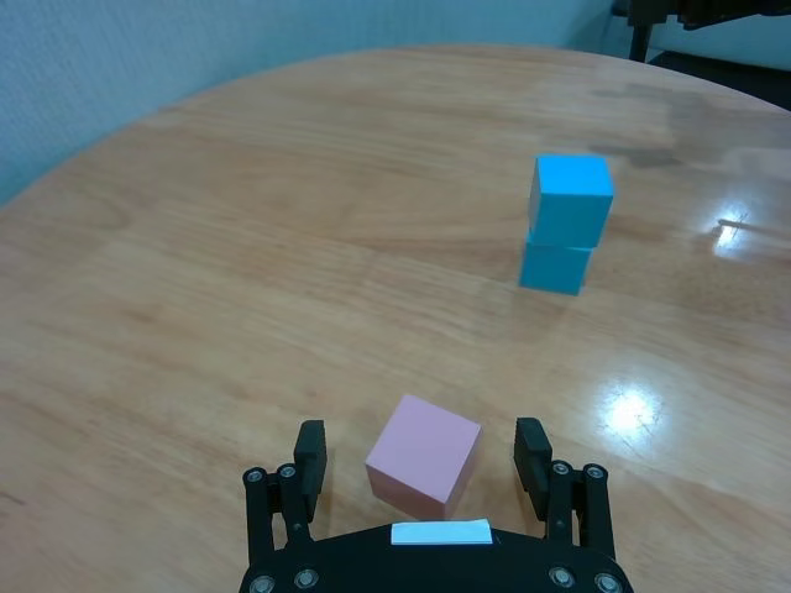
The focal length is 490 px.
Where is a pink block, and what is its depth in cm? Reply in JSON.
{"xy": [418, 463], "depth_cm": 15.9}
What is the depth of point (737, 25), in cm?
105.9
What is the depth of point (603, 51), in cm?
123.1
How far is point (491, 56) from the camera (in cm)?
44.5
